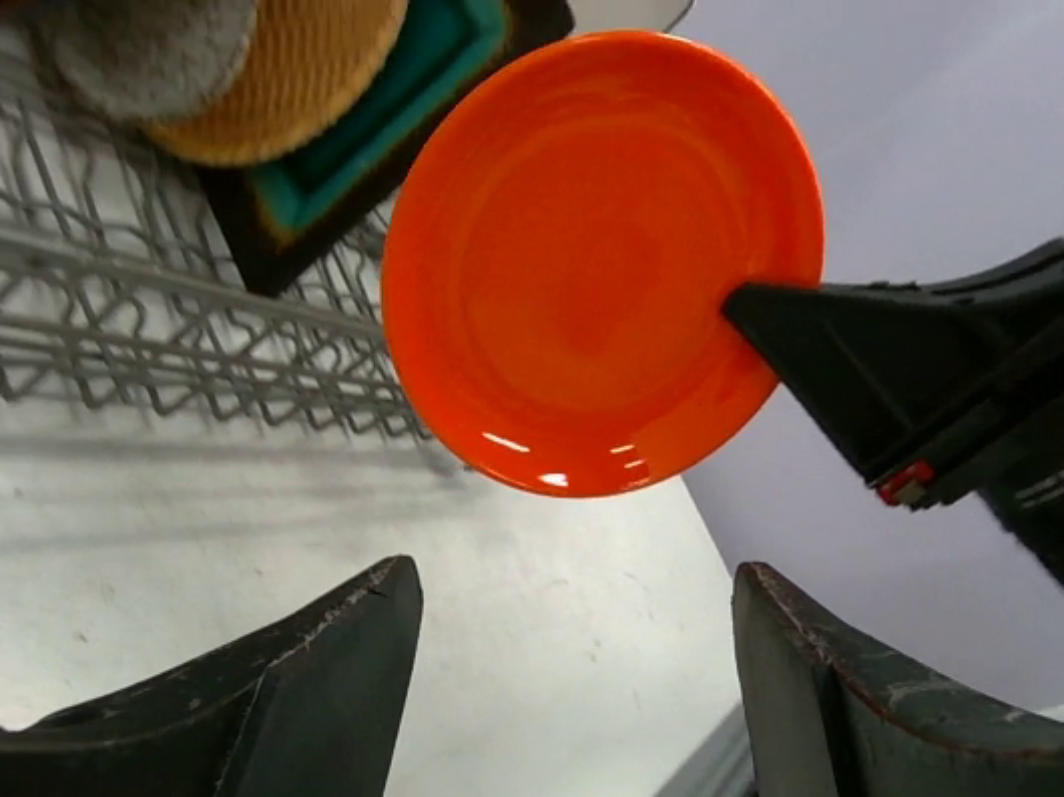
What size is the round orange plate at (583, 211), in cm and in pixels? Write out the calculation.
Real span ≈ 14.5 cm
Edges: (510, 482), (687, 43)
Span in the image = √((687 - 510)² + (482 - 43)²) = 473 px
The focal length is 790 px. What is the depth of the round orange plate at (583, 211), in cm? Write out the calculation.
Depth = focal length · real span / span in the image = 790 · 14.5 / 473 = 24.2 cm
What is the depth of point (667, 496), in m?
0.808
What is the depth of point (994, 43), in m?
0.771
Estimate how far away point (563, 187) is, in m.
0.250
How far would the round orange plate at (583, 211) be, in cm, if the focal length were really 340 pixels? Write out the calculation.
Depth = focal length · real span / span in the image = 340 · 14.5 / 473 = 10.4 cm
